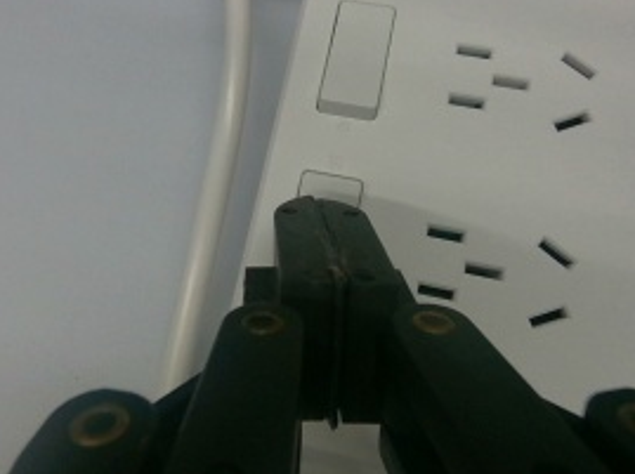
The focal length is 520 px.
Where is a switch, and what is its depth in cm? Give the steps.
Position in the image: (364, 27)
Opposite edges: (330, 54), (385, 65)
Span in the image = sqrt((385 - 330)^2 + (65 - 54)^2) = 56 px
True span ≈ 1.3 cm
Distance from the camera = focal length * true span / span in the image = 520 * 1.3 / 56 = 12.1 cm
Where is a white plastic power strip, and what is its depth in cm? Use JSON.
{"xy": [470, 109], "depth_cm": 11.6}
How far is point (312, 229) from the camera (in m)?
0.09
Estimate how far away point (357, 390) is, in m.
0.08
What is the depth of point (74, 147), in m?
0.15
